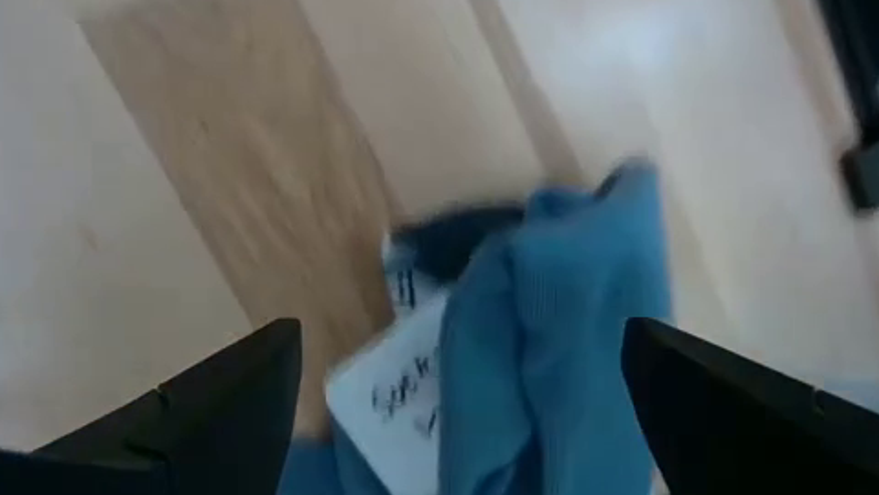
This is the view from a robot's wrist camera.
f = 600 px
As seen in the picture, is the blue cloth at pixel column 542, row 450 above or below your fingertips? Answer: Below.
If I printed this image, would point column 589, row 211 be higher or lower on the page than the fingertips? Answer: Higher.
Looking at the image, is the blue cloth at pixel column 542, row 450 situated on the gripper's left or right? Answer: Right.
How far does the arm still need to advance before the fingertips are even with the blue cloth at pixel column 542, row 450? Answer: Approximately 1.0 centimeters.
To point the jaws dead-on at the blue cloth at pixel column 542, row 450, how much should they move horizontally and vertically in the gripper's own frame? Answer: Right: 1.7 centimeters, down: 3.1 centimeters.
